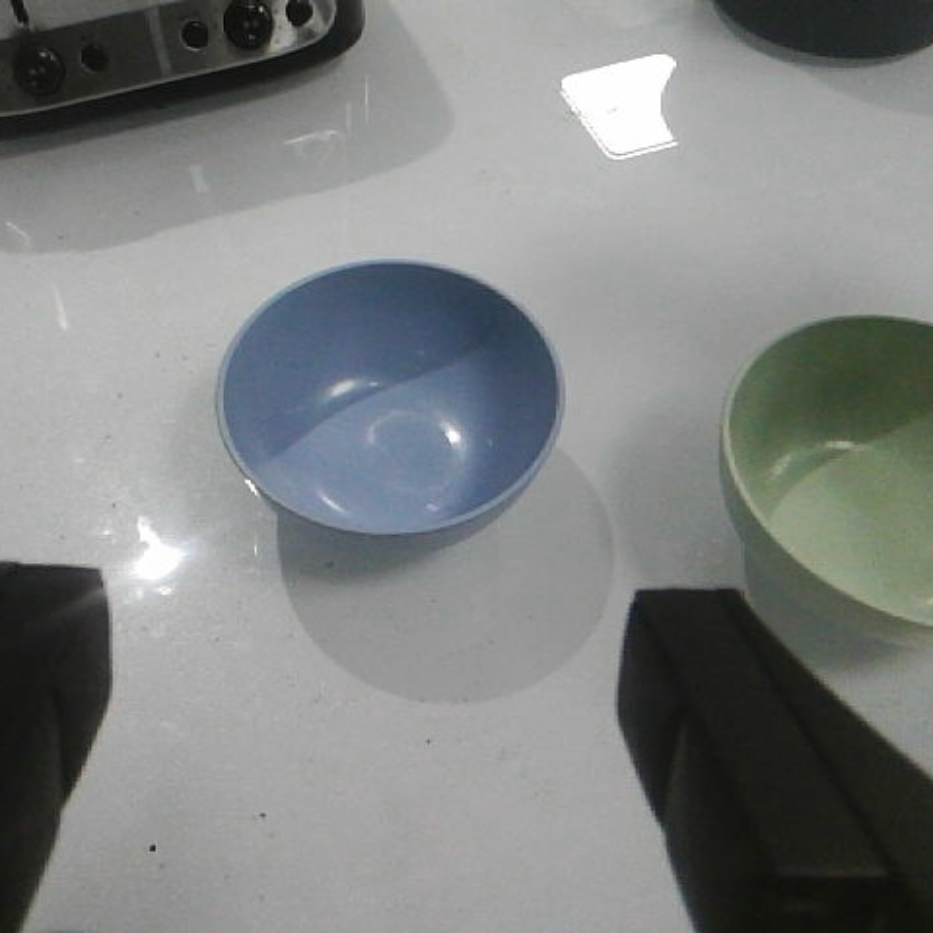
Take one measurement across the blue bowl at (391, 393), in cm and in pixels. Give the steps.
Real span ≈ 13.2 cm
Opposite edges: (218, 398), (562, 398)
Span in pixels = 562 - 218 = 344 px
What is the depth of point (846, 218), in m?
0.491
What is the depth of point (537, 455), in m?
0.343
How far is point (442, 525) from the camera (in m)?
0.330
